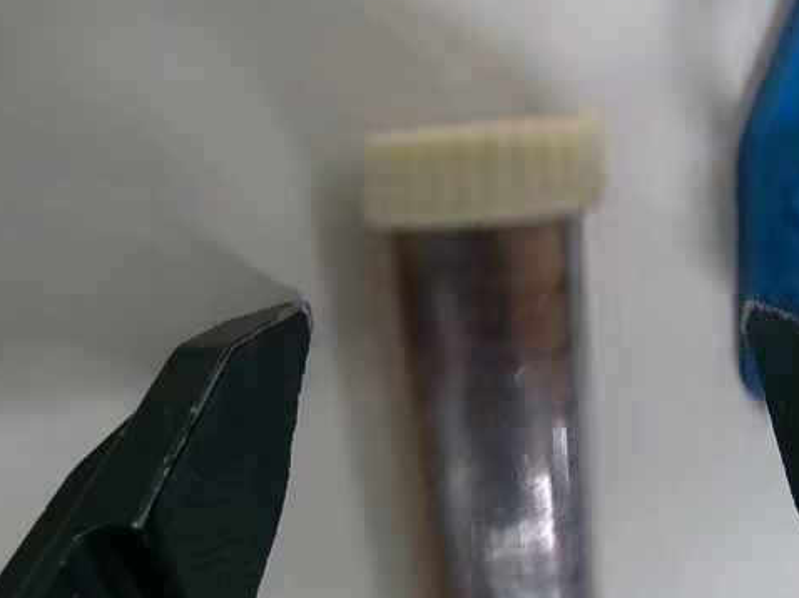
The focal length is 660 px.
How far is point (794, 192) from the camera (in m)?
0.129
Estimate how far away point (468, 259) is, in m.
0.095
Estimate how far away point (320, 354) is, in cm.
10.3
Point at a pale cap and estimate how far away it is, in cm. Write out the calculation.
Position in the image: (482, 169)
Edge pixels: (478, 123), (487, 227)
Span in pixels = sqrt((487 - 478)^2 + (227 - 123)^2) = 104 px
Real span: about 1.5 cm
Depth = focal length * real span / span in pixels = 660 * 1.5 / 104 = 9.5 cm
